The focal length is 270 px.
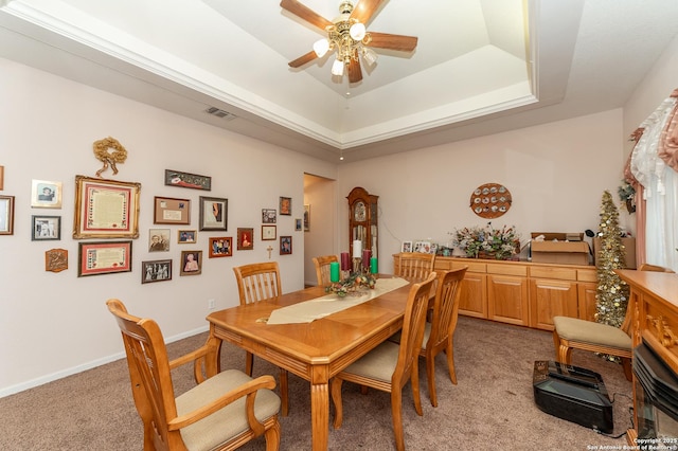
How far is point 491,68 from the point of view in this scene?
305 cm

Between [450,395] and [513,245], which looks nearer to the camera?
[450,395]

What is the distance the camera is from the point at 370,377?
1.57 m

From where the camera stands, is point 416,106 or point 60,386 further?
point 416,106

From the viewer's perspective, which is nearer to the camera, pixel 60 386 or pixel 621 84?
pixel 60 386

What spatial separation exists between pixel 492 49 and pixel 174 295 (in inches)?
179

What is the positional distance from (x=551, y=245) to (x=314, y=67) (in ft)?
11.7

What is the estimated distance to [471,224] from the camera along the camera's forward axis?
423cm

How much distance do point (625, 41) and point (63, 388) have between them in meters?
5.27

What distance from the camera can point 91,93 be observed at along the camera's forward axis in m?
2.65

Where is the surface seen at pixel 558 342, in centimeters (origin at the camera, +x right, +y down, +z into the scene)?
(187, 100, 230)

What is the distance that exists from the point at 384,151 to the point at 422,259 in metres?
2.57

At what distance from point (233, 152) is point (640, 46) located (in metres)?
4.25

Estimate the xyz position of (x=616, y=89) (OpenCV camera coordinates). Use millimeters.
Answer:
(2866, -1408, 2795)

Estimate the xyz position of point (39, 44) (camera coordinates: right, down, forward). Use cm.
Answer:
(-232, -140, 209)

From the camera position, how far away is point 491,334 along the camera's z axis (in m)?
3.25

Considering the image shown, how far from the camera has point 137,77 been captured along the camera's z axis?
254 centimetres

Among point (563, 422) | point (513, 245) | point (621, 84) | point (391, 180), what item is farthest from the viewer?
point (391, 180)

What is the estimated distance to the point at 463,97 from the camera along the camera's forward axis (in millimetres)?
3465

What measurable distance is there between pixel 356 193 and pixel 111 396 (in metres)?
4.09

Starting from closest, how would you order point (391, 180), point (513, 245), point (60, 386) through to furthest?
point (60, 386), point (513, 245), point (391, 180)

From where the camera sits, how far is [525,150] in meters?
3.84

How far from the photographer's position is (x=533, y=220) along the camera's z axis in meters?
3.79
